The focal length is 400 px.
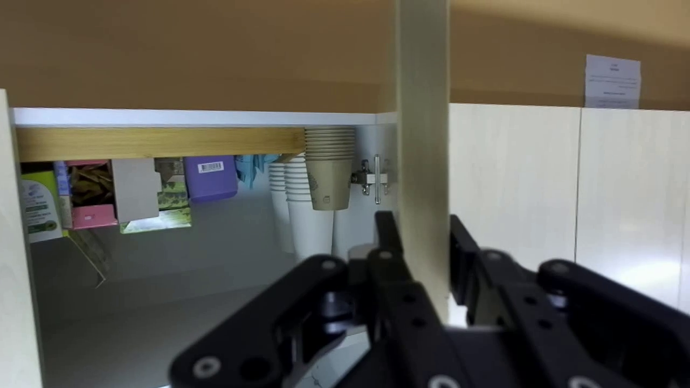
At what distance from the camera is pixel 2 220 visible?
1.136 ft

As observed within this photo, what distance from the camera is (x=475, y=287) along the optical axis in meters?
0.127

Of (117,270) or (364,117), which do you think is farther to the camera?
(117,270)

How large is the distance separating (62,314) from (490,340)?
73.2cm

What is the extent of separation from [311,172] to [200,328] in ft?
0.974

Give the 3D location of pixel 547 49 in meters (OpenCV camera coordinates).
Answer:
(0.568, -0.417, 1.122)

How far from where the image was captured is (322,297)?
0.110m

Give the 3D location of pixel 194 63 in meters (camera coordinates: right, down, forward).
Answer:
(-0.271, -0.235, 0.701)

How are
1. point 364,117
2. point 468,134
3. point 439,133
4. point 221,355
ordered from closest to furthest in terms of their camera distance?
point 221,355 → point 439,133 → point 364,117 → point 468,134

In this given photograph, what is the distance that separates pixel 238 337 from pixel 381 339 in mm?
33

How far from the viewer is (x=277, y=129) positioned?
526mm

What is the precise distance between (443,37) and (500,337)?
3.68 inches

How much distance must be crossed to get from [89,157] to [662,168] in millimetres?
1064

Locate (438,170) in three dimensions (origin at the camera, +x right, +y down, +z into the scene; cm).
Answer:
(3.2, -0.9, 13.6)

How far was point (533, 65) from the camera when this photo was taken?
1105mm

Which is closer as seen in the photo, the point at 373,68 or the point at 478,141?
the point at 478,141

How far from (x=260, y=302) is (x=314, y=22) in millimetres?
786

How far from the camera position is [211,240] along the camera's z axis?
2.333 ft

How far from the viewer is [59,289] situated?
2.026 feet

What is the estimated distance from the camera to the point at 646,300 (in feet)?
0.346

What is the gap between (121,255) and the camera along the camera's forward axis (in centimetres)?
64.9

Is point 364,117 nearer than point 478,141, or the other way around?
point 364,117

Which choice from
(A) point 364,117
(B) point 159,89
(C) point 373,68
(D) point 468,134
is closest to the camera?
(A) point 364,117
